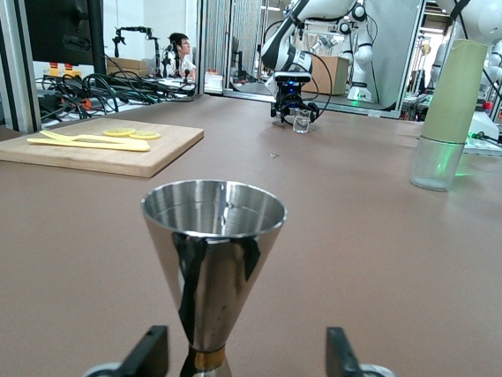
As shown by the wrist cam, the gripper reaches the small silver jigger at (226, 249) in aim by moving up.
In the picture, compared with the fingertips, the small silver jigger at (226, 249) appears higher.
